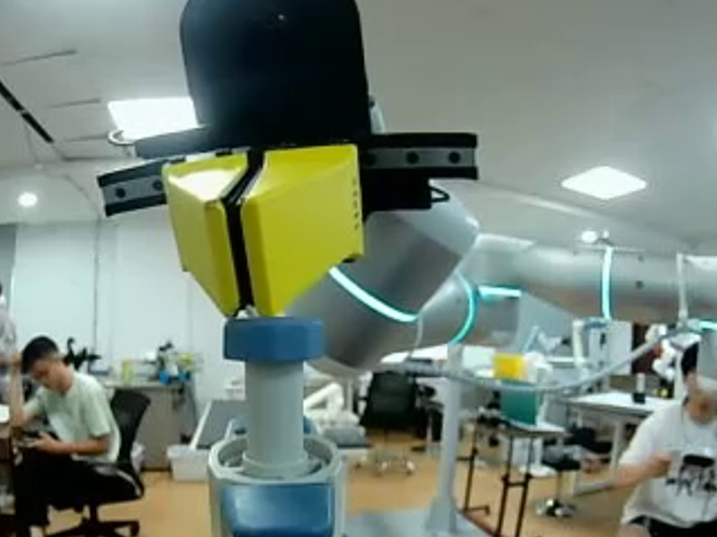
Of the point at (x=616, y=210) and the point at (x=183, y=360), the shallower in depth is the point at (x=183, y=360).
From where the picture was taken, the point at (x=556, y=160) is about 373 cm away.
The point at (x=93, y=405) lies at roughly 193 cm from the camera.
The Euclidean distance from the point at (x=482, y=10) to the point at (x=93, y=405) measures 260 cm.
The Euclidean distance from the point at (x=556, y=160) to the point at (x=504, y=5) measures 210 cm.
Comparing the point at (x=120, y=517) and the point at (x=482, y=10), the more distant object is the point at (x=120, y=517).
